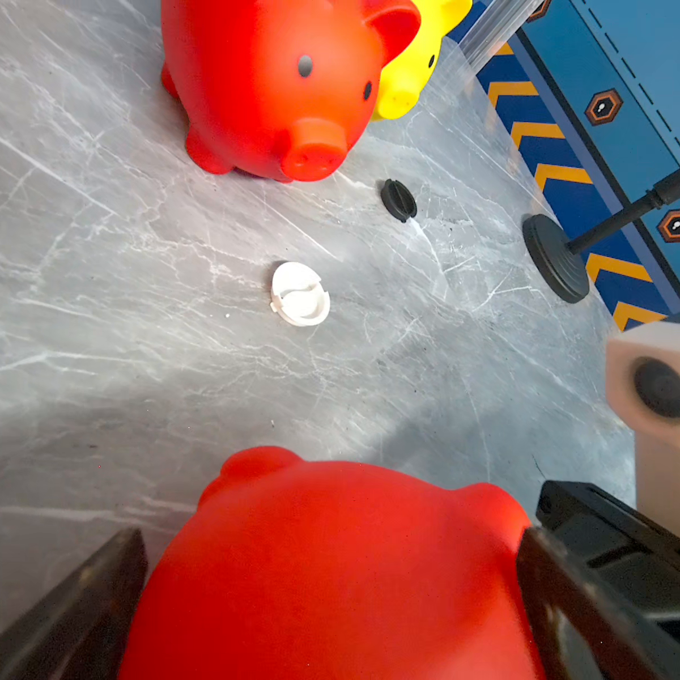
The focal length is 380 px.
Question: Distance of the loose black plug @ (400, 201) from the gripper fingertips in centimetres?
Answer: about 26.8 cm

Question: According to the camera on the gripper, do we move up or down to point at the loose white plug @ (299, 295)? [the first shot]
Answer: up

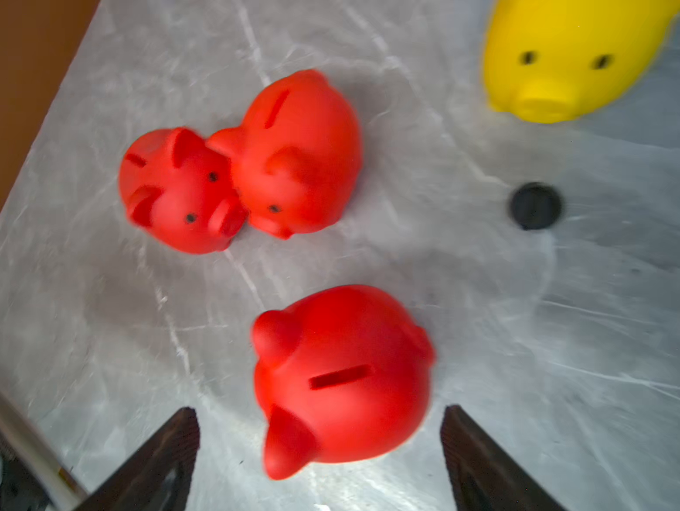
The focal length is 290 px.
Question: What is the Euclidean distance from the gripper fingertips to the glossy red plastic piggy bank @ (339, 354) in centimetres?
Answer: about 6.2 cm

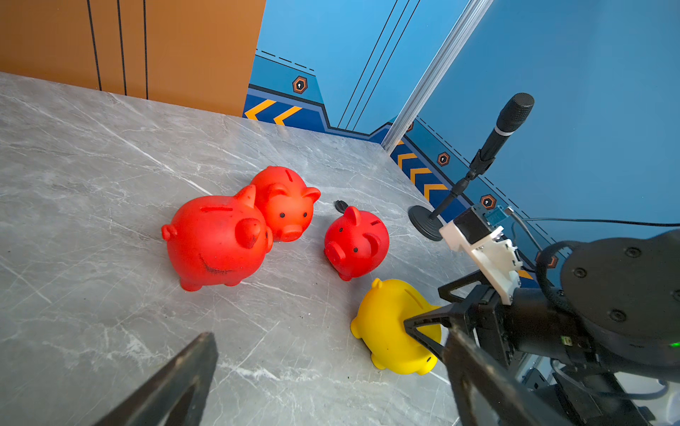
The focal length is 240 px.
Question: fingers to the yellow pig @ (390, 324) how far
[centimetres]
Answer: about 23.7 cm

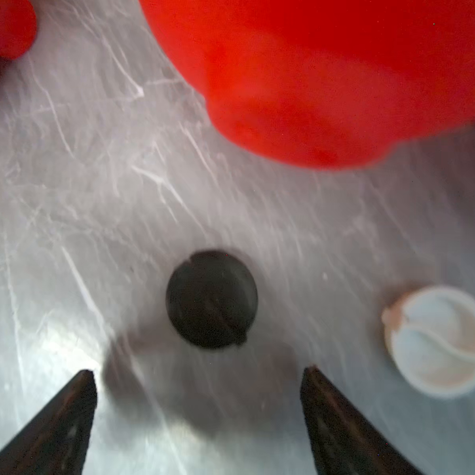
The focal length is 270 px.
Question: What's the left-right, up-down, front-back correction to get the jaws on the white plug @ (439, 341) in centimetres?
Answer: 8.5 cm right, then 1.3 cm up, then 0.7 cm forward

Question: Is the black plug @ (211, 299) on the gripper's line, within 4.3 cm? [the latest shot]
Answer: yes

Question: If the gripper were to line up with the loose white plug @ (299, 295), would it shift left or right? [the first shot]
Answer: left

